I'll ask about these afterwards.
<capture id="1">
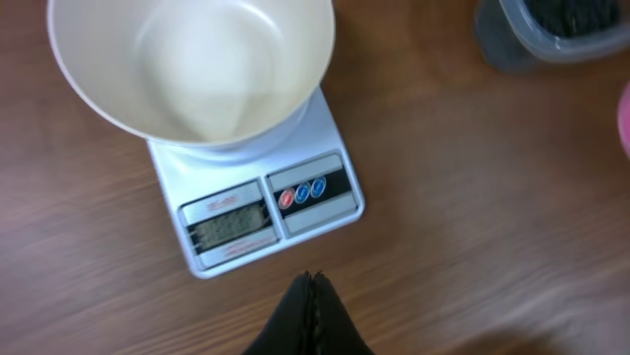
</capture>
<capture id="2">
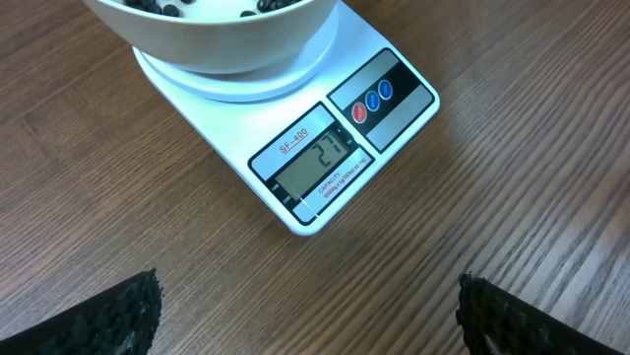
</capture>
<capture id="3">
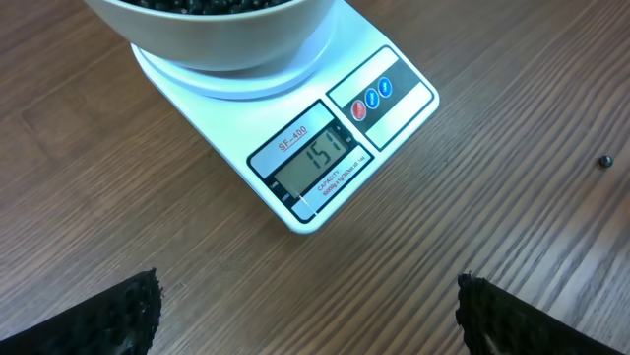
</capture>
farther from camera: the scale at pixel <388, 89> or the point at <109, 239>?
the scale at pixel <388, 89>
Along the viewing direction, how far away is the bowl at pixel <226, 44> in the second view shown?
14.8 centimeters
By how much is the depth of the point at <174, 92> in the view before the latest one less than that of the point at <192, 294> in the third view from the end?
5.7 centimeters
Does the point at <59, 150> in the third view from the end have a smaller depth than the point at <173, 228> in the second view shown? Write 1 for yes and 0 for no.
0
